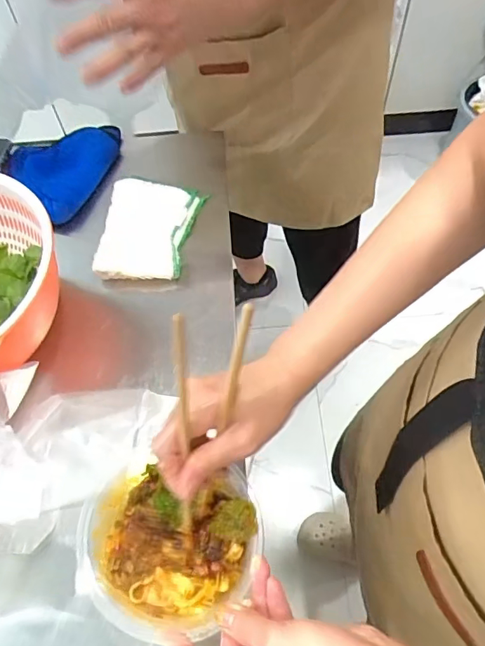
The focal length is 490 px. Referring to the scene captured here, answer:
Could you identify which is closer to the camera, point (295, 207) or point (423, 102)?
point (295, 207)

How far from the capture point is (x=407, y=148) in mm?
1903

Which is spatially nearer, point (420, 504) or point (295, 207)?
point (420, 504)

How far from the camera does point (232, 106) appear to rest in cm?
73.2

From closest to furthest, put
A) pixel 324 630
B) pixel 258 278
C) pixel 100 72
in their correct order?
1. pixel 324 630
2. pixel 100 72
3. pixel 258 278

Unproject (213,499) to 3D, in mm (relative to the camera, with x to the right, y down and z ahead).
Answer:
(-24, 150, 412)

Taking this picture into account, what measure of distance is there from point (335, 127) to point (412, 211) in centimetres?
41.7

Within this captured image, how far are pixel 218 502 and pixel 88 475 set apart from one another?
0.475 ft

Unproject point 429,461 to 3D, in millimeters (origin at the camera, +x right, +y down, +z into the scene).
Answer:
(138, 102, 358)

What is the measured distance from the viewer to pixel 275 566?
1177mm

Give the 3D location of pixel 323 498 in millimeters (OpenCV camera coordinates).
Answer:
(208, 452, 1251)

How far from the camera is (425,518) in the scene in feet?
1.181

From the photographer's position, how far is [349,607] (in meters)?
1.082

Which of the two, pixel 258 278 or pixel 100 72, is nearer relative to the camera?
pixel 100 72

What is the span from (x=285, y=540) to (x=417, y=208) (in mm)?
1047

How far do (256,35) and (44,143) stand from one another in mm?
328

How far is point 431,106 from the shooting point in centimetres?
181.9

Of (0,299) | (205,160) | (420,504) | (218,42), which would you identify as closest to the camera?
(420,504)

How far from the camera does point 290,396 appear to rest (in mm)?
363

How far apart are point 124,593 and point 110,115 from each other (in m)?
0.651

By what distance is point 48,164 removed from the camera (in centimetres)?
67.9

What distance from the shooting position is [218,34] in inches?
24.69

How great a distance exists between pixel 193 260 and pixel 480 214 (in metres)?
0.602
